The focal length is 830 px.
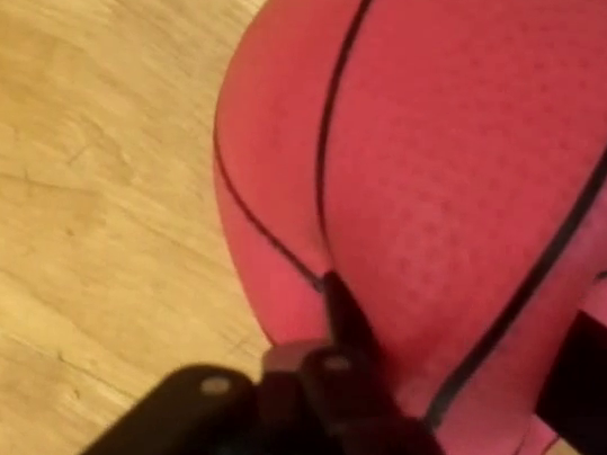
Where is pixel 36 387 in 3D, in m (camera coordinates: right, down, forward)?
(-0.100, 0.060, 0.310)

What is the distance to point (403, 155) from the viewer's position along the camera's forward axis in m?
0.133

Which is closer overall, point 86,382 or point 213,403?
point 213,403

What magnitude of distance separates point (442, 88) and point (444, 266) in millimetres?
28

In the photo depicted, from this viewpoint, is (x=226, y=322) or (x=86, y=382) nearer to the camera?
(x=226, y=322)

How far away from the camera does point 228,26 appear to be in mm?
249

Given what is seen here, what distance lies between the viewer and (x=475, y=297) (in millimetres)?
131

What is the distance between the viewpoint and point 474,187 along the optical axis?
0.129m

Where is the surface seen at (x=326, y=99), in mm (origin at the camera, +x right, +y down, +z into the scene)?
(4, -22, 141)

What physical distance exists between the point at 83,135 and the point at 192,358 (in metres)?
0.085

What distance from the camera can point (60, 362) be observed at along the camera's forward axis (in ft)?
0.996

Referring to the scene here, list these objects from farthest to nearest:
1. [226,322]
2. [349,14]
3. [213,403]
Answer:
1. [226,322]
2. [349,14]
3. [213,403]

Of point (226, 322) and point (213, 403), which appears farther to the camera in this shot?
point (226, 322)

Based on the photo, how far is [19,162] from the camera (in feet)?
0.919

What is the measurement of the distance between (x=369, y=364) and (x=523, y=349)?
2.7 centimetres

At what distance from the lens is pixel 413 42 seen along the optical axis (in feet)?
0.445

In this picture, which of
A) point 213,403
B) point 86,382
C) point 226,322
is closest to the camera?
point 213,403

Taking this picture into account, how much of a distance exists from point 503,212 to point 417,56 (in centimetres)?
2.9

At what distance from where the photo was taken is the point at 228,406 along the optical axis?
0.114m

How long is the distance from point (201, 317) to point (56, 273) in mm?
55

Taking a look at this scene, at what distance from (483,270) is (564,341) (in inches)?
0.88

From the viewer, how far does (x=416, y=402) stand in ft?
0.452

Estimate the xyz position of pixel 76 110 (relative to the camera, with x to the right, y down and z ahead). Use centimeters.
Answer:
(-7.5, -3.8, 26.9)
